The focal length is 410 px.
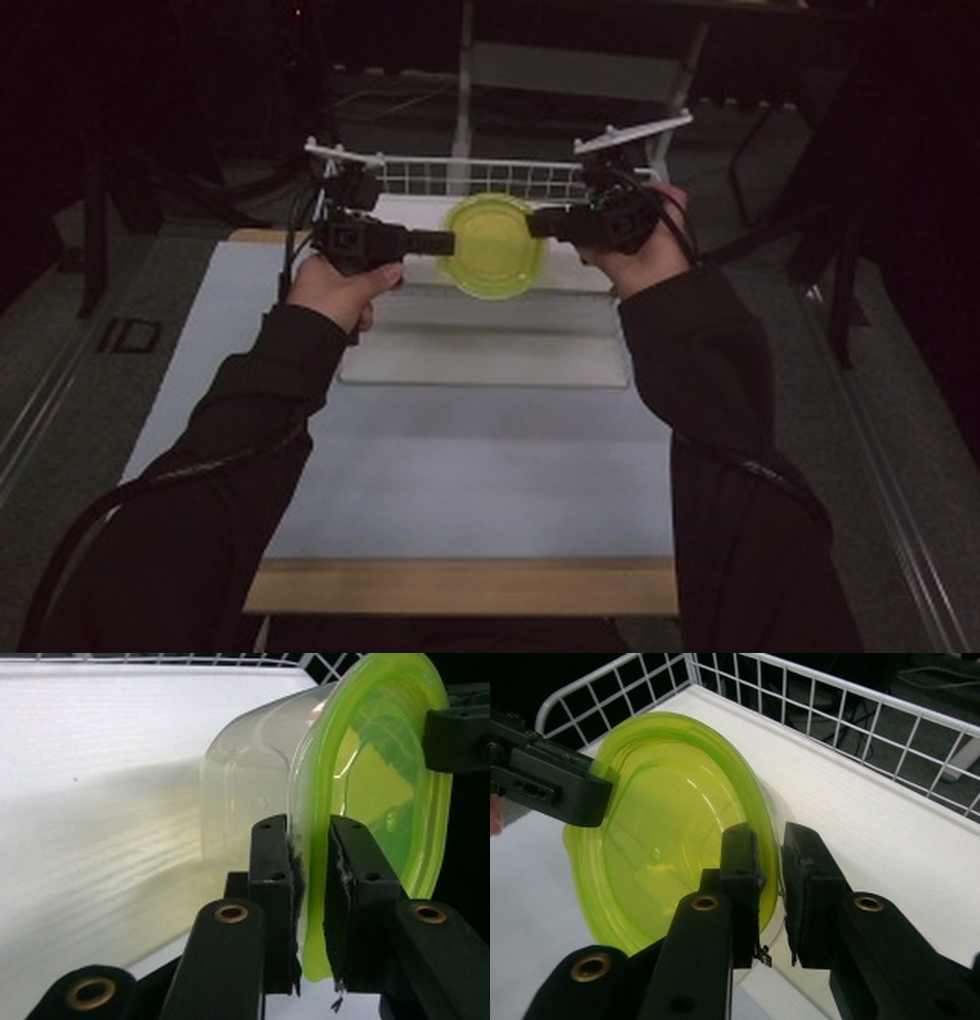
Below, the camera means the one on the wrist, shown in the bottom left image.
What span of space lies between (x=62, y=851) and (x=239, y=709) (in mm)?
163

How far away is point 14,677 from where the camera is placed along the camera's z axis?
19.2 cm

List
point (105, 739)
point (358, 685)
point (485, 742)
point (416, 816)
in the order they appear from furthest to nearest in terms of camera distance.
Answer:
point (105, 739) → point (416, 816) → point (485, 742) → point (358, 685)

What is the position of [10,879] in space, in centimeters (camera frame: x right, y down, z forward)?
(-7.8, 1.4, 13.8)

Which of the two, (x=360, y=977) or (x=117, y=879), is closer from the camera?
(x=360, y=977)

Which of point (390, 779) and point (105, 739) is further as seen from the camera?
point (105, 739)

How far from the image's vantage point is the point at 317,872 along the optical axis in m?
0.098

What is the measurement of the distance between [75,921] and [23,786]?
0.198ft

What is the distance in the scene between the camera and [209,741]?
23.6cm

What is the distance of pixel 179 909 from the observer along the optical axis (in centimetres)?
16.0

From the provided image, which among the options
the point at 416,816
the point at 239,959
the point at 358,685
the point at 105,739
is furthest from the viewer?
the point at 105,739

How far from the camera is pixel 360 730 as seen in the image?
13.8 centimetres

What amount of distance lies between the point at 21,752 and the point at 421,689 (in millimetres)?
157

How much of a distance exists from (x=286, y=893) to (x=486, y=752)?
0.378 feet

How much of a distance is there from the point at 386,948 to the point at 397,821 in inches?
3.94

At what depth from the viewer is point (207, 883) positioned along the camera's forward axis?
0.574 feet

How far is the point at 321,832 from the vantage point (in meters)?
0.098

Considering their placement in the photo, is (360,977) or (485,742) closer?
(360,977)

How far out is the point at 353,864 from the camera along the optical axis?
79mm

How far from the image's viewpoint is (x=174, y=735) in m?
0.224

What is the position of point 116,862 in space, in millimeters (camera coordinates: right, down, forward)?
(-50, 10, 160)

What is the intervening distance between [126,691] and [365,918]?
199 mm

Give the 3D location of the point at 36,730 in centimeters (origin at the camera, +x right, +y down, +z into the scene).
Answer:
(-9.1, -4.6, 18.1)
